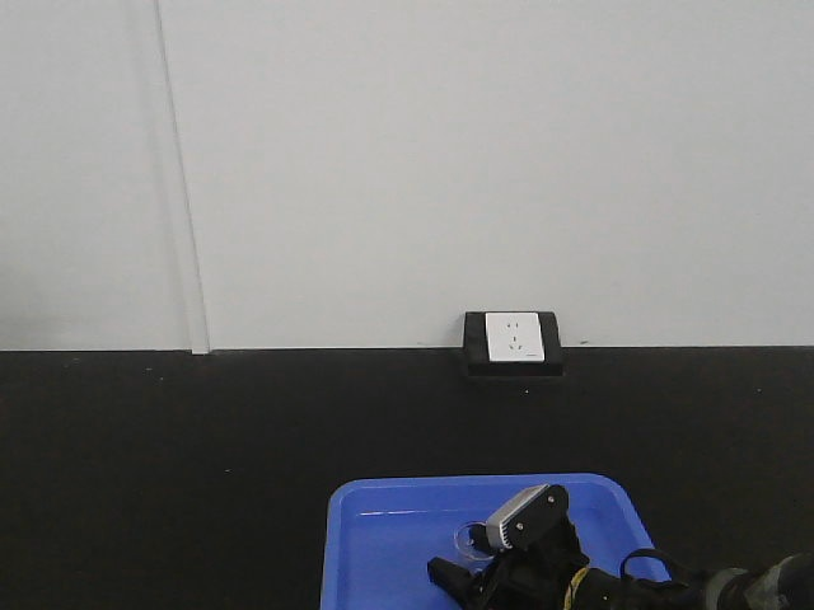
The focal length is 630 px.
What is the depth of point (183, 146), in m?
0.908
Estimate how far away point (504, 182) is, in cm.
93.5
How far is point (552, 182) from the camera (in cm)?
93.7
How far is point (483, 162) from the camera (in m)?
0.922
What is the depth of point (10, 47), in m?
0.840
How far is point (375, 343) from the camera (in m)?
1.051
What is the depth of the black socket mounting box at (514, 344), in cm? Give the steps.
True size ~ 11.0 cm
Edges: (514, 311), (514, 378)
Apparent size = 378 - 311 = 67 px
Distance = focal length * true size / apparent size = 630 * 11.0 / 67 = 103.4 cm
